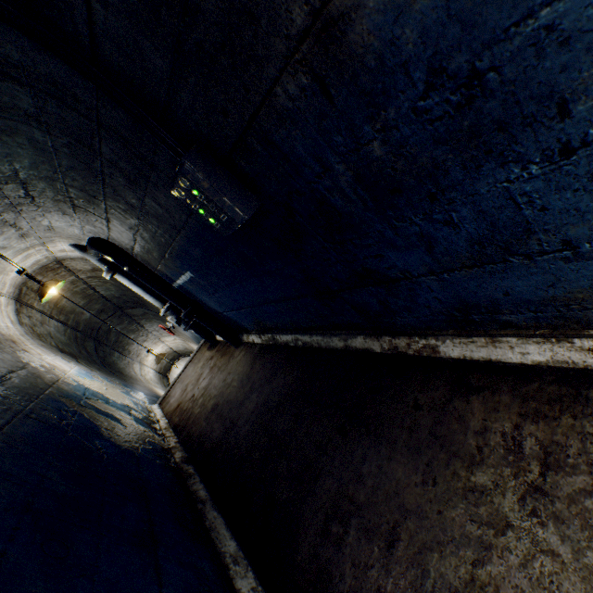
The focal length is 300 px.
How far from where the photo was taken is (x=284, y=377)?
9.69 feet

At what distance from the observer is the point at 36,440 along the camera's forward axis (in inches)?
75.7

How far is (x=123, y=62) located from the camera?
1.23 meters

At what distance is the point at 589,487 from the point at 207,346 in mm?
5734

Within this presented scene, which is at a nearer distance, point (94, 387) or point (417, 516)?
point (417, 516)

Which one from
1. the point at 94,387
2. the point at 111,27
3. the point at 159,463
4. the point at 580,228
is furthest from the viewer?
the point at 94,387

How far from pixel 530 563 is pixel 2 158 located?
3765 mm

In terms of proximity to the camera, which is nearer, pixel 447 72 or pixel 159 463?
pixel 447 72

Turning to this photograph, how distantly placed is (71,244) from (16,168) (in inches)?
92.8

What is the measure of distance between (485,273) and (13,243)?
16.5ft

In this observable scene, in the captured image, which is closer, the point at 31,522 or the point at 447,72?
the point at 447,72

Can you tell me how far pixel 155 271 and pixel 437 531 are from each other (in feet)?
13.0

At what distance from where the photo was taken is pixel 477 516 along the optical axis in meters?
1.18

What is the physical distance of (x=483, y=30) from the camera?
642 millimetres

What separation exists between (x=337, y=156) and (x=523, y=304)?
96 cm

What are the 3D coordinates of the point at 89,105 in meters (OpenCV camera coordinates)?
(-1.10, -1.02, 1.58)

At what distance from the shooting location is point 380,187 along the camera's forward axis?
3.62ft

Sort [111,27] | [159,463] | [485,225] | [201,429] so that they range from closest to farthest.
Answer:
[485,225], [111,27], [159,463], [201,429]

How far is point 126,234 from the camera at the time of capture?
3.29 metres

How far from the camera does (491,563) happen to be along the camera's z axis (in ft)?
3.49

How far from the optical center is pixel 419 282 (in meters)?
1.43

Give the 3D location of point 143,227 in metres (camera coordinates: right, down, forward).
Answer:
(-1.45, -0.65, 2.81)

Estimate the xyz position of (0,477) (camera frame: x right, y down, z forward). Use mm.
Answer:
(-1395, 854, 1397)
